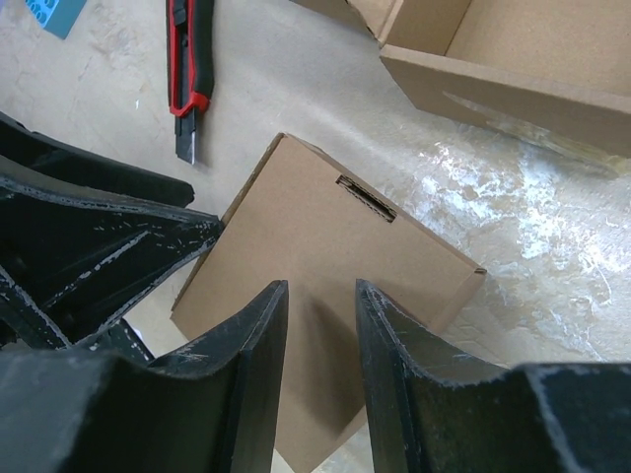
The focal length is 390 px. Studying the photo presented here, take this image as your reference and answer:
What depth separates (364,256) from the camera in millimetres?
154

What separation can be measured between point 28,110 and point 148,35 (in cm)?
17.9

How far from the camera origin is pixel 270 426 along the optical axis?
0.106 meters

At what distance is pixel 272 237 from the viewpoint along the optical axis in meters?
0.173

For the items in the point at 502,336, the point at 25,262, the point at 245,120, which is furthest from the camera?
the point at 245,120

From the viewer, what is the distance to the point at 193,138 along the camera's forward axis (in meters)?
0.267

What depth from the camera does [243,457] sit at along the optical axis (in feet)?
0.245

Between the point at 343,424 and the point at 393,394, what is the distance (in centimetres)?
9.5

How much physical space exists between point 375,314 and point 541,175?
0.416ft

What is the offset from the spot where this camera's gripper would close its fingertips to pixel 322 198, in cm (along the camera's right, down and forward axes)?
(0.1, -3.6, 1.4)

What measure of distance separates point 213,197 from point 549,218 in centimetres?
20.5

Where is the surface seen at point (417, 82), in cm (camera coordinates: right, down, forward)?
(4.1, -7.0, 16.8)

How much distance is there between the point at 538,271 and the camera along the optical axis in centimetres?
17.8

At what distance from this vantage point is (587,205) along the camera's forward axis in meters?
0.172

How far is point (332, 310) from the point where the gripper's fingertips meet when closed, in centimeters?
1.4

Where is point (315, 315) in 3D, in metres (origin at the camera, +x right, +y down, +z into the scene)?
(-0.003, 0.030, 0.161)

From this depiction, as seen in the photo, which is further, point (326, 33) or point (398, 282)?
point (326, 33)

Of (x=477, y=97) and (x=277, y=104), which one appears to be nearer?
(x=477, y=97)

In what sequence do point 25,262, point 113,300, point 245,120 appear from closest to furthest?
point 25,262 → point 113,300 → point 245,120

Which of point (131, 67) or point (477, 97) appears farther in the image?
point (131, 67)

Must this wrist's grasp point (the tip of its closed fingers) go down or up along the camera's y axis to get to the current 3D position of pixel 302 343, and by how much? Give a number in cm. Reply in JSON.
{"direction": "down", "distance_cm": 2.5}

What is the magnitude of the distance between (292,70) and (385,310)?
19.6cm

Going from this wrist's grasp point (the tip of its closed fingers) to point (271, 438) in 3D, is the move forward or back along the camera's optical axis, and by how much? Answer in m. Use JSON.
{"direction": "back", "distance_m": 0.041}

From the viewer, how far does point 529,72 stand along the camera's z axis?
0.187 metres

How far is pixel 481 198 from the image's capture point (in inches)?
7.56

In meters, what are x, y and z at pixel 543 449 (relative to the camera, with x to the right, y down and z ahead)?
(0.017, 0.016, 0.030)
